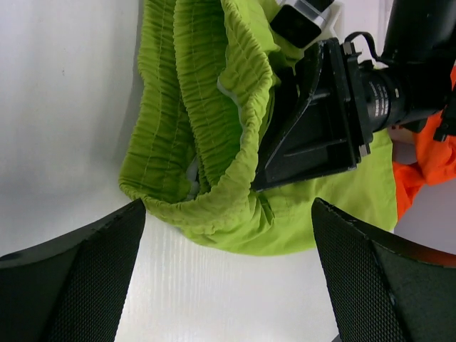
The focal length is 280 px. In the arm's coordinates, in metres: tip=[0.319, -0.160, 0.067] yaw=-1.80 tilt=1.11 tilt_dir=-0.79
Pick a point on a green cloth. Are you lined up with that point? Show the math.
Green cloth: at (208, 50)
Spot straight below the gripper: (207, 202)
Gap right in the image ≈ 0.019 m
Gap up in the image ≈ 0.097 m
Image right, in the arm's axes = (cos(yaw), sin(yaw)) = (cos(-1.80), sin(-1.80)) = (-0.227, -0.974)
Image up, in the arm's axes = (-sin(yaw), cos(yaw)) = (0.974, -0.227)
Move = gap right · image right + gap up · image up = 0.019 · (-0.227, -0.974) + 0.097 · (0.974, -0.227) = (0.090, -0.041) m
Target = tip + move = (0.319, -0.160) + (0.090, -0.041) = (0.409, -0.201) m
Length of the move = √(0.090² + (-0.041)²) = 0.099 m
Lined up (within 0.02 m)? 0.099 ≥ 0.02, so no
